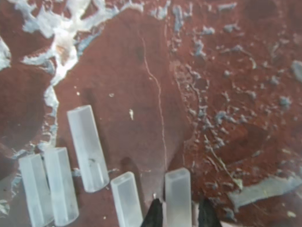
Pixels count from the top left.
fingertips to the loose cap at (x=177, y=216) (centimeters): 0.3
